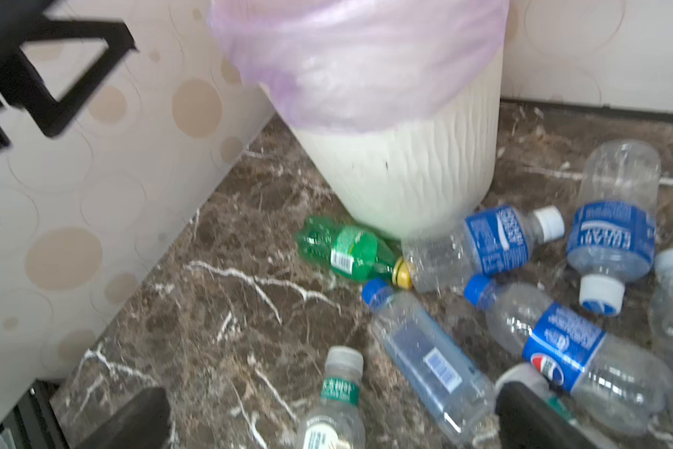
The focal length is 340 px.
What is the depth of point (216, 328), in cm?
48.9
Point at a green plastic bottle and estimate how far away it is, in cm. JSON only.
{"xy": [349, 250], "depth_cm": 40.2}
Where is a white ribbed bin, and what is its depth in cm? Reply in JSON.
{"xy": [409, 178], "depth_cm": 34.0}
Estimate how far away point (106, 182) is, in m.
0.580
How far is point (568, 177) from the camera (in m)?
0.409
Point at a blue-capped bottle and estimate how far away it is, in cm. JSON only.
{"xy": [615, 227], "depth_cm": 30.2}
